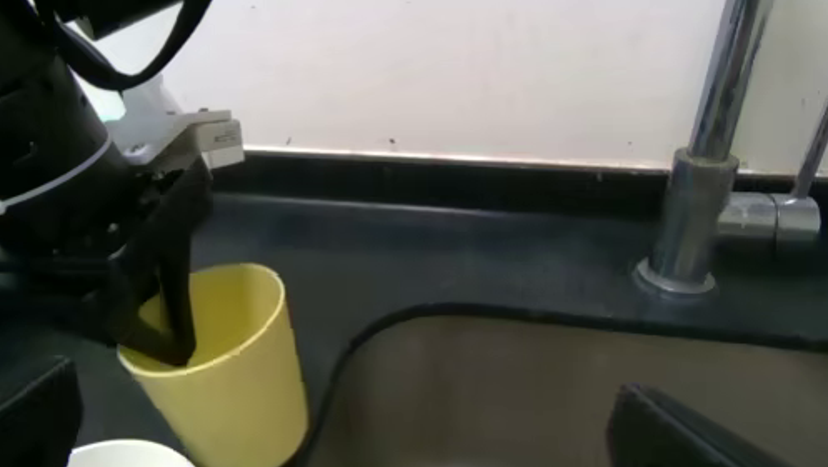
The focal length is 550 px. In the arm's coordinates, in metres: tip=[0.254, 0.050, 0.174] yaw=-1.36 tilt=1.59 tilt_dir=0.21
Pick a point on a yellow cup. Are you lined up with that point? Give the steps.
Yellow cup: pixel (232, 377)
Going straight down, the gripper lands: below the image
Offset right in the image ≈ -0.055 m
Offset up in the image ≈ 0.098 m
Image right, in the arm's axes = (cos(yaw), sin(yaw)) = (cos(-1.36), sin(-1.36)) = (0.209, -0.978)
Image up, in the arm's axes = (-sin(yaw), cos(yaw)) = (0.978, 0.209)
Move = offset right × image right + offset up × image up = -0.055 × (0.209, -0.978) + 0.098 × (0.978, 0.209) = (0.084, 0.074) m
Target = tip + move = (0.254, 0.050) + (0.084, 0.074) = (0.338, 0.124) m
Distance to move = √(0.084² + 0.074²) = 0.112 m
Lined up (within 0.02 m)? 0.112 ≥ 0.02, so no
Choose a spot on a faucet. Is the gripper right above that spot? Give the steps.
Faucet: pixel (722, 120)
Going straight down, the gripper lands: below the image
Offset right in the image ≈ 0.238 m
Offset up in the image ≈ 0.273 m
Image right, in the arm's axes = (cos(yaw), sin(yaw)) = (cos(-1.36), sin(-1.36)) = (0.209, -0.978)
Image up, in the arm's axes = (-sin(yaw), cos(yaw)) = (0.978, 0.209)
Move = offset right × image right + offset up × image up = 0.238 × (0.209, -0.978) + 0.273 × (0.978, 0.209) = (0.317, -0.176) m
Target = tip + move = (0.254, 0.050) + (0.317, -0.176) = (0.571, -0.126) m
Distance to move = √(0.317² + (-0.176)²) = 0.363 m
Lined up (within 0.02 m)? 0.363 ≥ 0.02, so no
